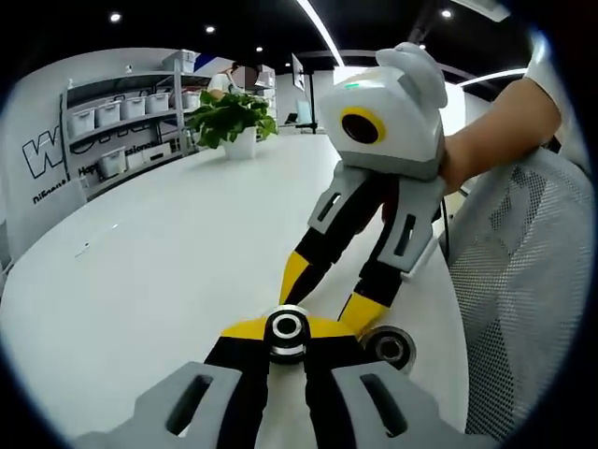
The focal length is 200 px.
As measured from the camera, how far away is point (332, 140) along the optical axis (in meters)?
0.13

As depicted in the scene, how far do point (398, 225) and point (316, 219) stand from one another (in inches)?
2.55

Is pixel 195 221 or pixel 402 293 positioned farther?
pixel 195 221

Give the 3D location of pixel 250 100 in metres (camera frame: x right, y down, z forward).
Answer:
(-0.173, -0.496, 0.641)

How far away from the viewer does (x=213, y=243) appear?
240 millimetres

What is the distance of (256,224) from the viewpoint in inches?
10.88

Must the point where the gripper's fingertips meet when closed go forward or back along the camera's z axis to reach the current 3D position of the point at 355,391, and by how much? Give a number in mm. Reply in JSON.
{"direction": "back", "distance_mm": 73}

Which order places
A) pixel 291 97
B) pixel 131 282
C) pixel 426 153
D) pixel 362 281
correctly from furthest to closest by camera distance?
pixel 291 97 > pixel 131 282 > pixel 362 281 > pixel 426 153

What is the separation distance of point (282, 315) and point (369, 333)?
0.06 metres

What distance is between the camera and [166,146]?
198.0 cm

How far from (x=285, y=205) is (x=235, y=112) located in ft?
1.70

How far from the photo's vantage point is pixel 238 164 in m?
0.66

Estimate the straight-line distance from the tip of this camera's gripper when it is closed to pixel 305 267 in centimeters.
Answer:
4.1

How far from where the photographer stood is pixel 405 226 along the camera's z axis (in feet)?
0.35

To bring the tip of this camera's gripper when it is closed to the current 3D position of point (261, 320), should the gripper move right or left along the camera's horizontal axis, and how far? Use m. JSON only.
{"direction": "left", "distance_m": 0.023}

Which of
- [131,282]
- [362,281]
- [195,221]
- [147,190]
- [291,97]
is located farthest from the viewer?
[291,97]

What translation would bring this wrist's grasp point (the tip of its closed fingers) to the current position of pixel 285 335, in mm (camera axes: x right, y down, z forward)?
(-10, 10, -2)

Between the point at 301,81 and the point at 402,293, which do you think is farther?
the point at 301,81

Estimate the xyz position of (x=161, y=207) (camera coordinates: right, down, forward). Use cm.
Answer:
(-29.4, -4.6, 36.1)

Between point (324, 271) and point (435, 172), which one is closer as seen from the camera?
point (435, 172)

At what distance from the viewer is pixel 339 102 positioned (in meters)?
0.09

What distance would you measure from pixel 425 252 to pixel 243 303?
14.6 cm

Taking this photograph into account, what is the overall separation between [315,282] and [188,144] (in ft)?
8.93

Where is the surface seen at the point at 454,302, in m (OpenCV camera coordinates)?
(0.156, 0.073, 0.137)

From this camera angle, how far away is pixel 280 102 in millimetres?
4879

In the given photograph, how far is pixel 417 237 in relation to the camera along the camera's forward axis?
0.328ft

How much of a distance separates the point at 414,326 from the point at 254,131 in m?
0.80
